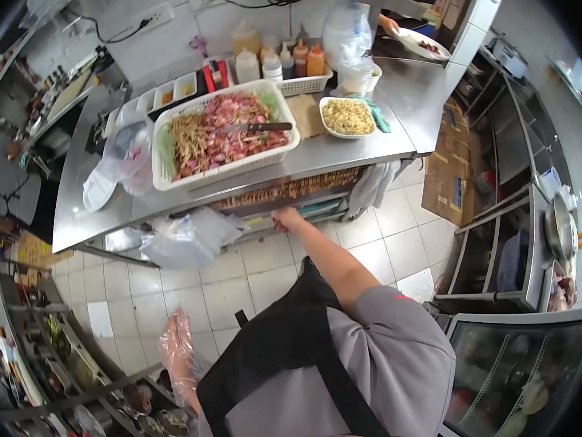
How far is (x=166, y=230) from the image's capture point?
625mm

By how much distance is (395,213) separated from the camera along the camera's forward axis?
1344mm

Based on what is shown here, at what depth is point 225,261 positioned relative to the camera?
128.3 cm

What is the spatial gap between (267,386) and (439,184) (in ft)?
5.341

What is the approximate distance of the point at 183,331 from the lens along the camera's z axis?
325mm

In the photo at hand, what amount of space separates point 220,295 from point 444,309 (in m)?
1.360

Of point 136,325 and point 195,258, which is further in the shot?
point 136,325

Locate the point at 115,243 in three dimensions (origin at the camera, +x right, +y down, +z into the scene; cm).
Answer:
(-81.5, 11.0, 79.9)

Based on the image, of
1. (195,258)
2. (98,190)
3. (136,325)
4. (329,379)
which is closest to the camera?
(329,379)

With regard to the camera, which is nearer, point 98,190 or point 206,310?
point 98,190

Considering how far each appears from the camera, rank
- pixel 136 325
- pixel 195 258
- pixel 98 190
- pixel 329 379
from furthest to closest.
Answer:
pixel 136 325 > pixel 195 258 > pixel 98 190 > pixel 329 379

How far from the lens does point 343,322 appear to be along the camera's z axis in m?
0.260

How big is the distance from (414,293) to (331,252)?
1071mm

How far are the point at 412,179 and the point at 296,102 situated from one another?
110.1 cm

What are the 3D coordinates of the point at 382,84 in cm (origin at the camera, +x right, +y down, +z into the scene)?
(34.2, -49.3, 66.5)

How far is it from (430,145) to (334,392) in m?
0.699

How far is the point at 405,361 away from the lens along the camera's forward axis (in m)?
0.161

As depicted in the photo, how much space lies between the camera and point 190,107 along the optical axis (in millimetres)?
529

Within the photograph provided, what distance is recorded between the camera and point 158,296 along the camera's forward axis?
3.993 feet

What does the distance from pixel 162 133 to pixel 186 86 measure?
0.260 metres

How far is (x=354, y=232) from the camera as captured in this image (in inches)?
52.74

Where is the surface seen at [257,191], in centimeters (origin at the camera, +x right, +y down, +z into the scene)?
(-9.3, -7.5, 62.6)
